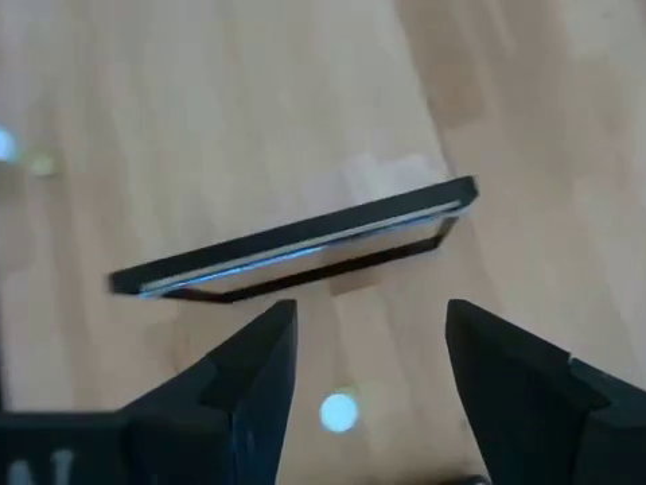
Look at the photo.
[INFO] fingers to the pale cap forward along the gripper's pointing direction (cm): 16.6
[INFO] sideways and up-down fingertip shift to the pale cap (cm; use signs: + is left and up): 0.3, -18.0
